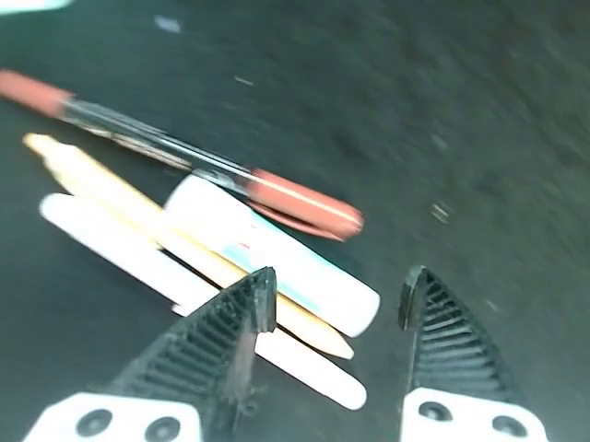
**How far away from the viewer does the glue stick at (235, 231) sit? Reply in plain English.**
The glue stick at (235, 231) appears at a camera distance of 17.9 cm.

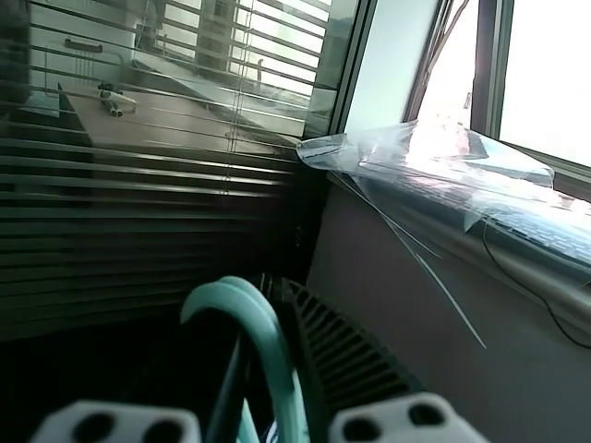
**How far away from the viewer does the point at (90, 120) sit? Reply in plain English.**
The point at (90, 120) appears at a camera distance of 44.4 cm.

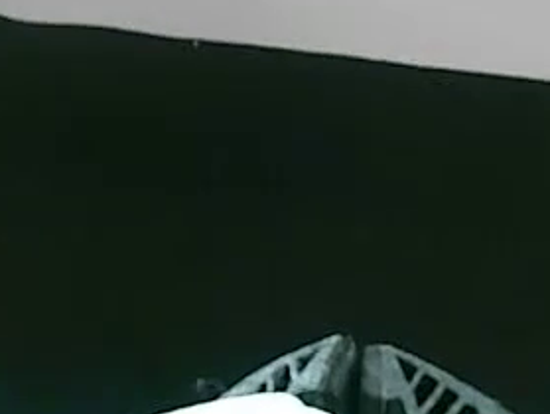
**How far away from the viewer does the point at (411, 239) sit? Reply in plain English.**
The point at (411, 239) appears at a camera distance of 38.9 cm.

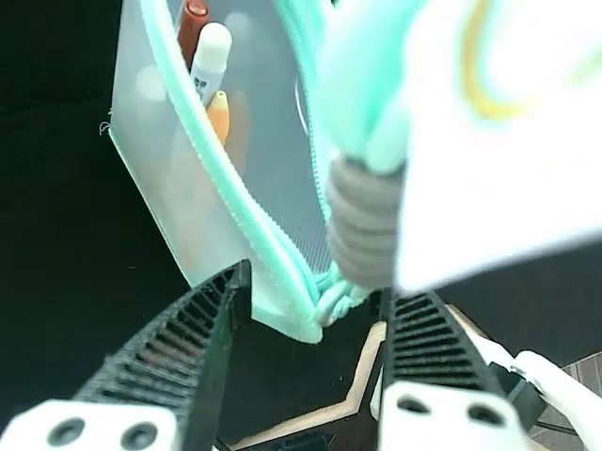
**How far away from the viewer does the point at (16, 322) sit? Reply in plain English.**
The point at (16, 322) appears at a camera distance of 34.9 cm.

